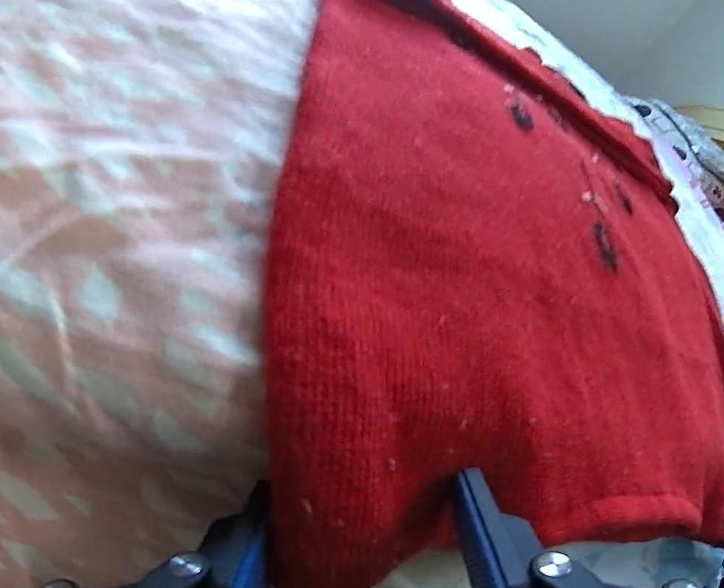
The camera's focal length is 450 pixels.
Q1. How far away from the viewer does the surface at x=527, y=18 sit? (in cm) Leave out the unit.
A1. 120.7

Q2. Depth check: which is nearer the camera, the surface at x=616, y=320 or the surface at x=165, y=60?
A2. surface at x=165, y=60

Q3. Give the depth of the surface at x=470, y=178 relative to the camera. (in cm) Leave out the unit.
A3. 17.2

Q4. Measure how much further back the surface at x=594, y=18 is relative to the surface at x=612, y=453. (in cm) Leave out the unit.
A4. 171.8

Q5. Determine the distance from the surface at x=527, y=18 to the surface at x=350, y=559. (in cm) Leave out the unit.
A5. 158.4

Q6. The surface at x=350, y=559 — depth? (in cm) Leave out the unit.
A6. 8.6

Q7. I want to know how far the surface at x=470, y=178 is from the surface at x=165, y=60. (in cm) Leave out the unit.
A7. 12.0

